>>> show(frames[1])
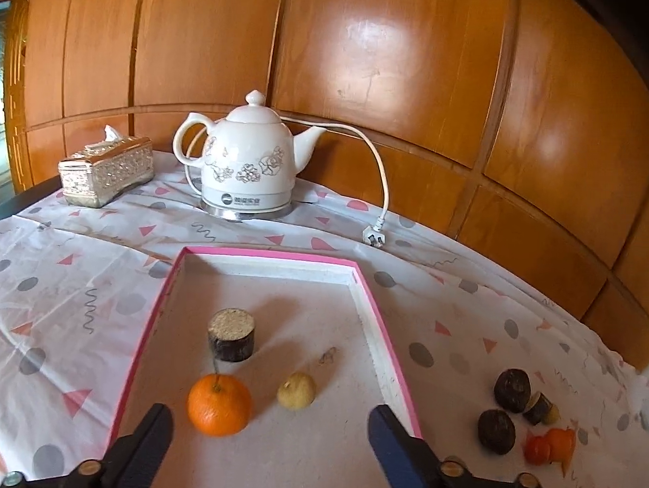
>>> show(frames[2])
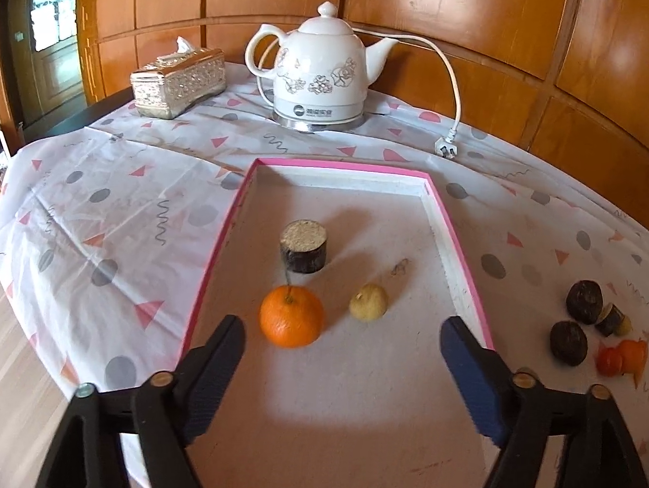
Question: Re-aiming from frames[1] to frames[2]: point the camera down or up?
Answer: Down

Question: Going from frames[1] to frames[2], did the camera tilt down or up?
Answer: Down

